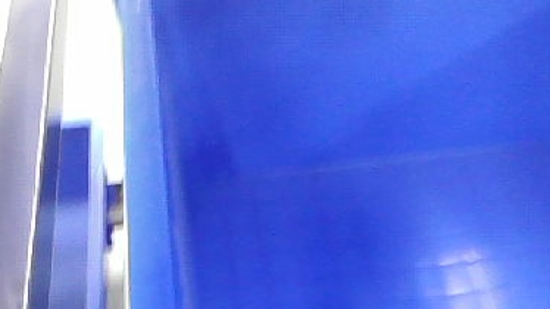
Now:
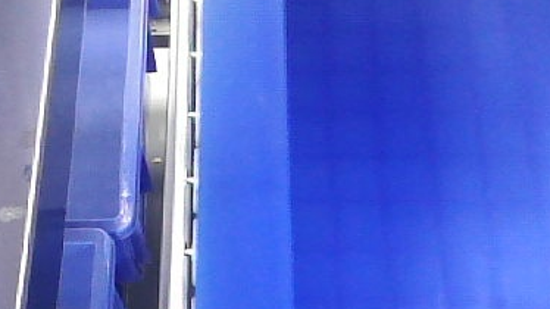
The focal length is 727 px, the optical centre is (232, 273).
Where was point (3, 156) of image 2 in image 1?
[2, 300]
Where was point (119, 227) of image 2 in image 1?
out of view
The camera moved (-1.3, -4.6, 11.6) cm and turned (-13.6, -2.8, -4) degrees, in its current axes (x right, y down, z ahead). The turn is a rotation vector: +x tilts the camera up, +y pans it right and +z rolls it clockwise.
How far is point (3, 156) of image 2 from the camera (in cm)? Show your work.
Match in image 1: (2, 300)
Lens distortion: small
With the camera's turn undone = (2, 300) rotated by (13.6, 2.8, 4) degrees = (41, 111)
Parallax in y = 111 − 156 = -45 px
Pixels from centre = 111 − 273 = -162 px
Depth = (focal length × move down − pixels from centre × move ahead) ÷ parallax = (727 × (-4.6) − (-162) × 11.6) ÷ (-45) = (-3344.2 − (-1879.2)) ÷ (-45) = -1465 ÷ (-45) = 32.6 cm
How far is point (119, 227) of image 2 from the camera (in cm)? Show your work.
Match in image 1: out of view, so can't triangulate
Depth ≈ 82.0 cm
